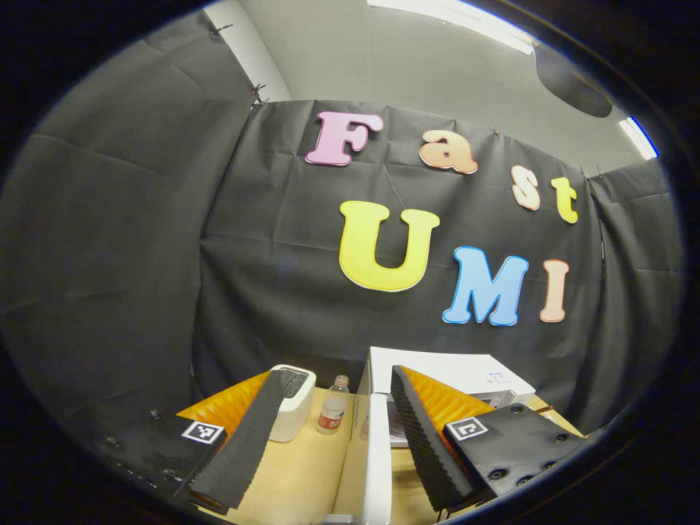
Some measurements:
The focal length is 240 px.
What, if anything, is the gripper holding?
Nothing

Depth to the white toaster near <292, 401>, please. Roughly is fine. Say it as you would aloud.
four hundred forty-one millimetres

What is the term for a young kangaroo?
A joey

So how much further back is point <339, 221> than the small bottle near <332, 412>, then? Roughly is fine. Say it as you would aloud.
three hundred twenty-seven millimetres

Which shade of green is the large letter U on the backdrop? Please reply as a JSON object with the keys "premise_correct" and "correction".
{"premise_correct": false, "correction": "The large letter U is yellow, not green."}

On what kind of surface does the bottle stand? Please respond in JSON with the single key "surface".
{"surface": "a light wood-coloured tabletop"}

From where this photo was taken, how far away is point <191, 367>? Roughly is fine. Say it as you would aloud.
seven hundred forty-two millimetres

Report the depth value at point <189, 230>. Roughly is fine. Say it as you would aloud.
six hundred sixty-three millimetres

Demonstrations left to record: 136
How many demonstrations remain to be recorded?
There are 136 demonstrations left to record.

